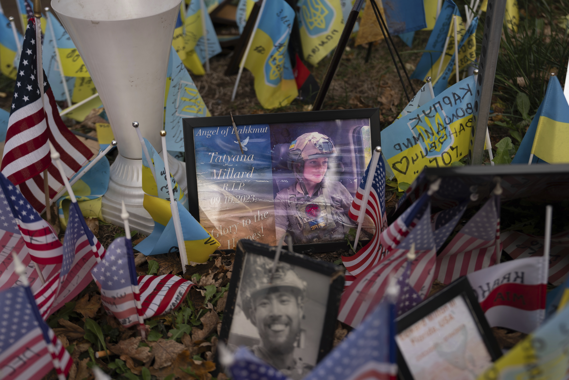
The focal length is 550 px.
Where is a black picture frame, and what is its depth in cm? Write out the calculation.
Position in the image: (271, 120)
Endpoints: (186, 159), (379, 134)
Size in pixels = sqrt((379 - 186)**2 + (159 - 134)**2) = 195 px
Real size ~ 32.7 cm
Depth = focal length * real size / size in pixels = 550 * 32.7 / 195 = 92.2 cm
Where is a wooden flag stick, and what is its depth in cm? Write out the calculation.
Position in the image: (174, 207)
Endpoints: (160, 131), (184, 272)
Size in pixels = sqrt((184 - 160)**2 + (272 - 131)**2) = 143 px
Real size ~ 21.8 cm
Depth = focal length * real size / size in pixels = 550 * 21.8 / 143 = 83.8 cm
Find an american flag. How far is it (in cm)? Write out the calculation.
Position in the image: (395, 265)
Endpoints: (347, 324), (430, 205)
Size in pixels = sqrt((430 - 347)**2 + (324 - 205)**2) = 145 px
Real size ~ 19.2 cm
Depth = focal length * real size / size in pixels = 550 * 19.2 / 145 = 72.8 cm
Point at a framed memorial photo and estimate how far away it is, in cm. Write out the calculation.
Position in the image: (280, 175)
Endpoints: (188, 184), (366, 167)
Size in pixels = sqrt((366 - 188)**2 + (184 - 167)**2) = 179 px
Real size ~ 30.0 cm
Depth = focal length * real size / size in pixels = 550 * 30.0 / 179 = 92.2 cm
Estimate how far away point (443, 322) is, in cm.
67.9
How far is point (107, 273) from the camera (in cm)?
72.7
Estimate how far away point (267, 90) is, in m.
1.455
